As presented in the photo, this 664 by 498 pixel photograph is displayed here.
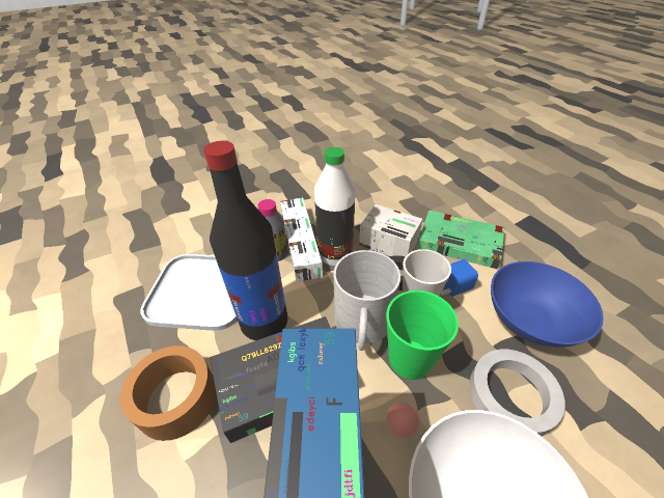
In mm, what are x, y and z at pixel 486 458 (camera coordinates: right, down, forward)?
(179, 243, 415)

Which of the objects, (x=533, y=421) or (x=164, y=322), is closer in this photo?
(x=533, y=421)

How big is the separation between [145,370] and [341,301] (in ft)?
0.889

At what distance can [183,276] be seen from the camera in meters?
0.631

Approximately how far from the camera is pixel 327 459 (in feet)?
0.740

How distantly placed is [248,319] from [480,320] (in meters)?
0.357

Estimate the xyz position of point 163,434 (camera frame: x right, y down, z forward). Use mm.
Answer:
(-202, 222, 427)

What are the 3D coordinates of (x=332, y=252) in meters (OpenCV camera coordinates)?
(0.001, 0.006, 0.625)

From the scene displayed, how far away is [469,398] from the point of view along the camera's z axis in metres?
0.474

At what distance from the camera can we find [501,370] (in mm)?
501

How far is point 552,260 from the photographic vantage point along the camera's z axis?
2.126 feet

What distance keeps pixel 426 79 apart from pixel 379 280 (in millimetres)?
1028

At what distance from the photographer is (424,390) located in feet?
1.583

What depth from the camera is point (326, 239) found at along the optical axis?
0.607m

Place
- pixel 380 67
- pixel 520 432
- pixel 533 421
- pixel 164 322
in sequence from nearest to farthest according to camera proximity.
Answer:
pixel 520 432 < pixel 533 421 < pixel 164 322 < pixel 380 67

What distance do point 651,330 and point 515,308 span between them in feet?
0.647

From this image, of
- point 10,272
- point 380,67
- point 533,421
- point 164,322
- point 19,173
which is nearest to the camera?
point 533,421

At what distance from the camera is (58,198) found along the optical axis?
807 millimetres

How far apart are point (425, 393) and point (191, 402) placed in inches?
11.82

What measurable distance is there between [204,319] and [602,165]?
96.8 cm

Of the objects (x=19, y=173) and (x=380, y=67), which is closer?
(x=19, y=173)

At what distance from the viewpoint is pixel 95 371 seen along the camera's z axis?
509 millimetres
